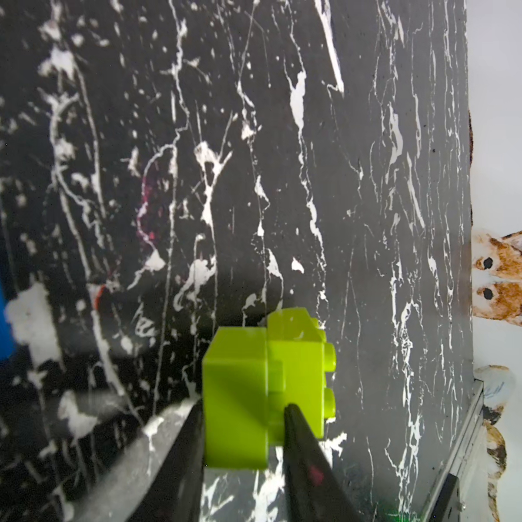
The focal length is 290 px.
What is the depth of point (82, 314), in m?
0.08
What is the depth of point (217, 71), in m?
0.11
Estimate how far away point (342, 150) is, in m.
0.17
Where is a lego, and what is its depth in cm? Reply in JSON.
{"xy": [266, 366], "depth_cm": 8.4}
